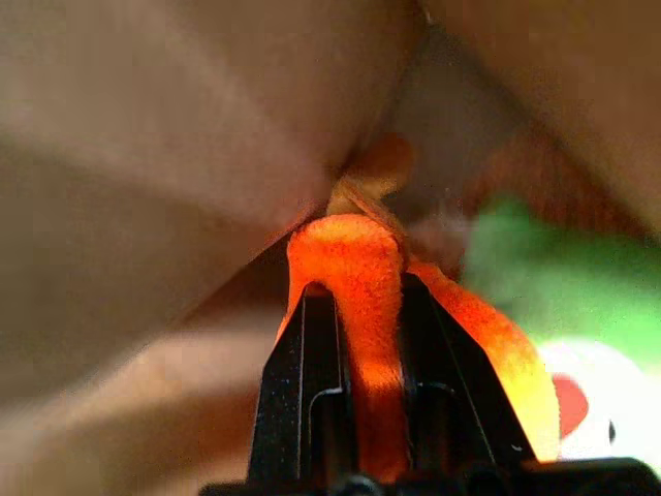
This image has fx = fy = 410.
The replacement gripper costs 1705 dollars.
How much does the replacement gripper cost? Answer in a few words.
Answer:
1705 dollars
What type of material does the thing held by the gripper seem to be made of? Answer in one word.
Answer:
Fabric
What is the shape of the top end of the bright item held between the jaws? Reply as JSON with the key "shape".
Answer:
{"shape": "rounded"}
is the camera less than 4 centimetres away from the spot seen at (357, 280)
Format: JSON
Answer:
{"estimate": false}
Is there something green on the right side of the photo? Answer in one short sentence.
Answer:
Yes, there is something green on the right side.
